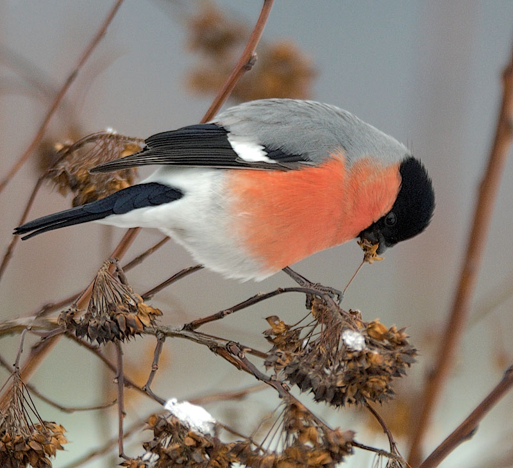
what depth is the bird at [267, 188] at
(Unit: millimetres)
336 millimetres
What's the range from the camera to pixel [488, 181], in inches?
10.1 inches
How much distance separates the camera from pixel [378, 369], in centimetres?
24.7 centimetres
